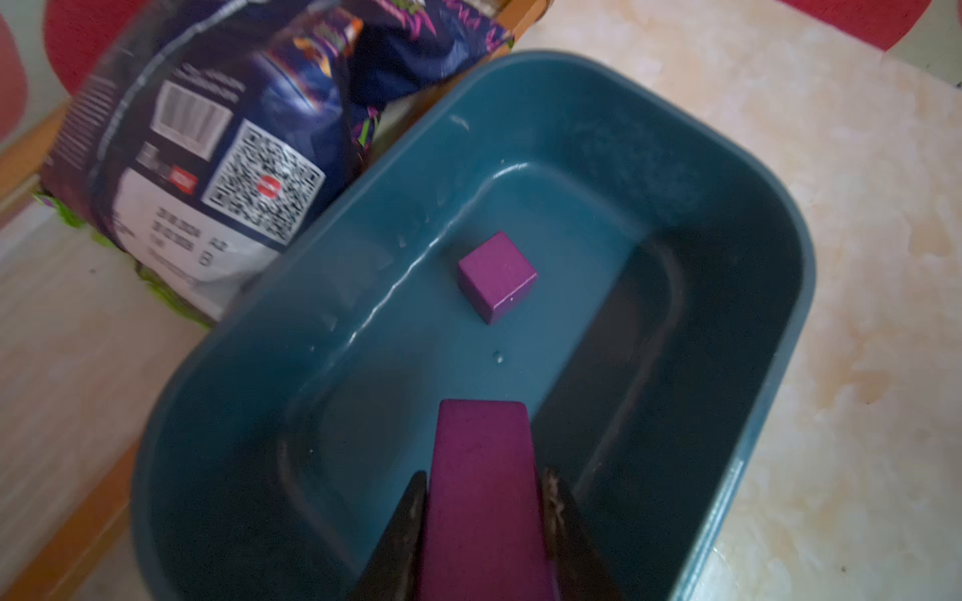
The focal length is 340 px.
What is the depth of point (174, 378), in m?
0.110
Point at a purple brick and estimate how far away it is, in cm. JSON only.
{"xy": [484, 458], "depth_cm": 8.6}
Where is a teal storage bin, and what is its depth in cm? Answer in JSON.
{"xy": [729, 235], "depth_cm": 15.7}
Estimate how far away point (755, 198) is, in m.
0.143
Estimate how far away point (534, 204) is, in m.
0.200
